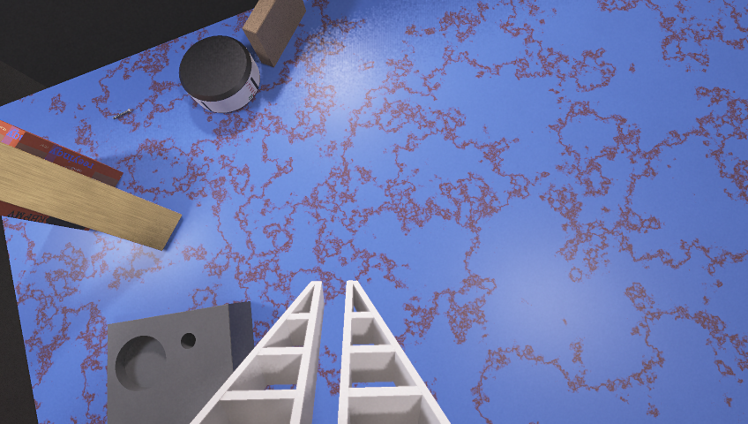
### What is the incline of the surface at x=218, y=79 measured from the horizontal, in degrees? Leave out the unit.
0

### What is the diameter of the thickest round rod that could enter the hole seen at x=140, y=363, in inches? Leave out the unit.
1.9

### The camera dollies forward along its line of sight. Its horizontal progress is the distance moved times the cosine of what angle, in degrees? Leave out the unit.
78

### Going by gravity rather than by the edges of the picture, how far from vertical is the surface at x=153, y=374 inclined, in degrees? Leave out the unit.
90

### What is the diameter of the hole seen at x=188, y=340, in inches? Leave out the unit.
0.5

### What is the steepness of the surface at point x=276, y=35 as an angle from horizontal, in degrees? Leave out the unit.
90

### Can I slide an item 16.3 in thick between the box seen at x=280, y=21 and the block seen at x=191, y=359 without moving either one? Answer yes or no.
No.

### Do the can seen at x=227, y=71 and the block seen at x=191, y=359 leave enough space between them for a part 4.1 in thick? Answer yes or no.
Yes.

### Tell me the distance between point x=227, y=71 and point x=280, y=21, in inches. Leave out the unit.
3.4

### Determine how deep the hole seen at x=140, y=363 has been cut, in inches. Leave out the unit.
0.5

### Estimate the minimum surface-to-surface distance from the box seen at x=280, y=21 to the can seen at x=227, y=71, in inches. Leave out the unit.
0.3

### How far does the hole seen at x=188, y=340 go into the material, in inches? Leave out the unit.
0.6

